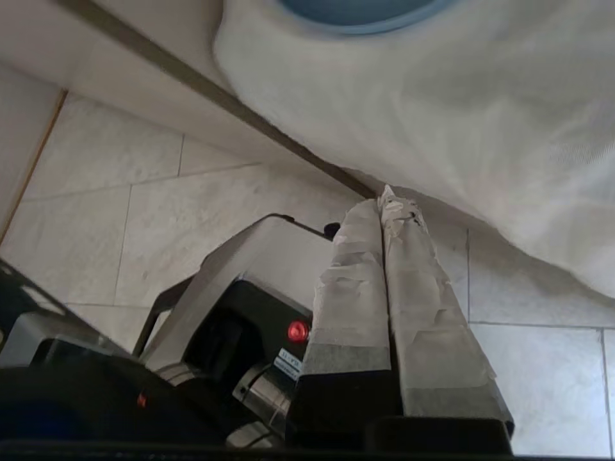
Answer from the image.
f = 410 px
Q: Now determine: the spot at [113, 184] or the spot at [123, 340], which is farther from the camera?
1) the spot at [123, 340]
2) the spot at [113, 184]
A: 2
Q: Depth of the tiled floor near [190, 186] from the viewer?
1) 0.489 m
2) 1.073 m
A: 2
Q: Work out whether the spot at [359, 156] or the spot at [559, 194] is the more distant one.
1) the spot at [359, 156]
2) the spot at [559, 194]
A: 1
